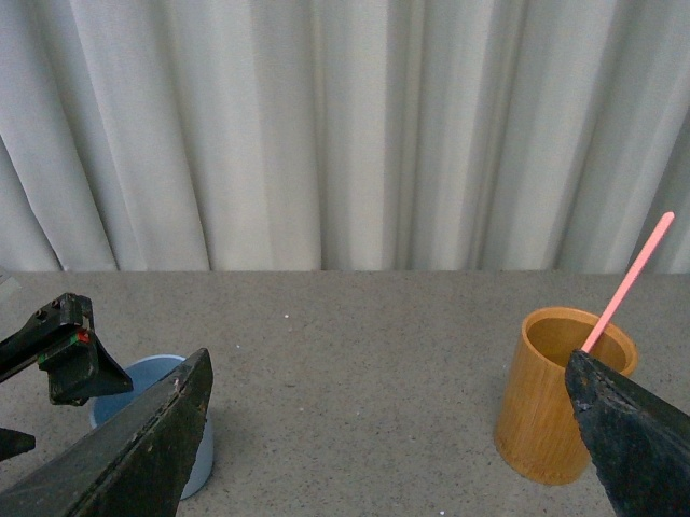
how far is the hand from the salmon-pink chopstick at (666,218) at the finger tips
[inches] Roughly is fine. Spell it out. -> Thirteen inches.
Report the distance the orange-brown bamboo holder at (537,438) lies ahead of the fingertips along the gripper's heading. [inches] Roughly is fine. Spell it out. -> Six inches.
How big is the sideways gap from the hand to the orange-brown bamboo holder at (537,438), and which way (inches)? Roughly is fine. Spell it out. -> Right by six inches.
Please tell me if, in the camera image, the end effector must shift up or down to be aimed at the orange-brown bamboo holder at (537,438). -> Down.
